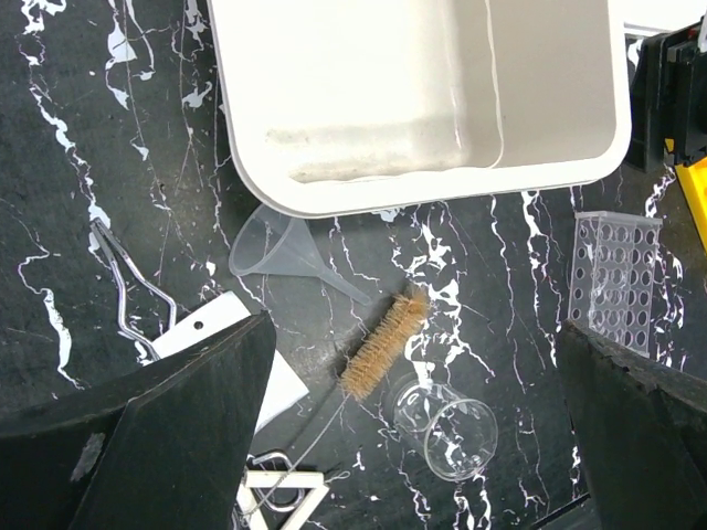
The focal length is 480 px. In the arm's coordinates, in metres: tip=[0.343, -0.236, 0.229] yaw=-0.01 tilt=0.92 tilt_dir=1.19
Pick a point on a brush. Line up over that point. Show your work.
Brush: at (399, 326)
Where the gripper would land: (286, 283)
Error right in the picture ≈ 0.078 m
Error up in the picture ≈ -0.033 m
Picture right, in the arm's axes = (cos(yaw), sin(yaw)) = (cos(-0.01), sin(-0.01)) = (1.000, -0.010)
Picture up, in the arm's axes = (-sin(yaw), cos(yaw)) = (0.010, 1.000)
Move = error right × picture right + error up × picture up = 0.078 × (1.000, -0.010) + (-0.033) × (0.010, 1.000) = (0.078, -0.034) m
New position = tip + move = (0.343, -0.236) + (0.078, -0.034) = (0.421, -0.270) m
Length of the move = √(0.078² + (-0.034)²) = 0.085 m
Lined up before moving (within 0.02 m)? 0.085 ≥ 0.02, so no
